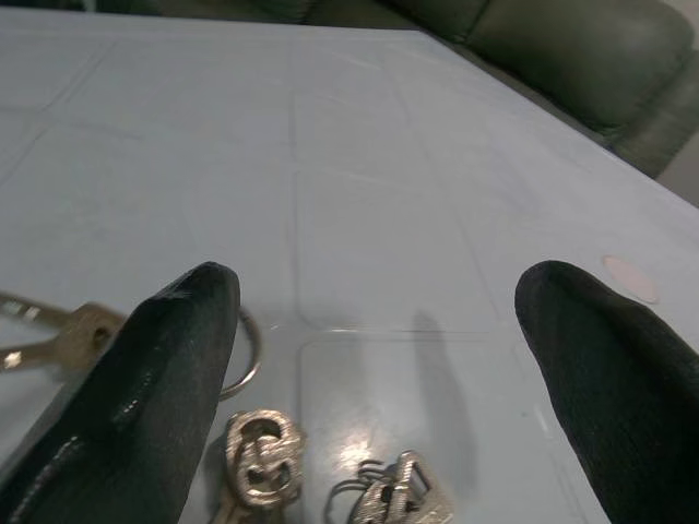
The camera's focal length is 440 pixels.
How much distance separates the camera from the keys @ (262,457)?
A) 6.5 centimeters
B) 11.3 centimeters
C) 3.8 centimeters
B)
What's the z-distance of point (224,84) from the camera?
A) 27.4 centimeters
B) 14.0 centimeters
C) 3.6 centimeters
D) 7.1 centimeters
A)
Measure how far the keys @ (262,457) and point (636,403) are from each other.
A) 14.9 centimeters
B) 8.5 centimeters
B)
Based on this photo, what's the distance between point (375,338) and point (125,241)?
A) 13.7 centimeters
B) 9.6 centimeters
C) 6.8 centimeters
B)
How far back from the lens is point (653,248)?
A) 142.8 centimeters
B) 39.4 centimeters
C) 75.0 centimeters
B)
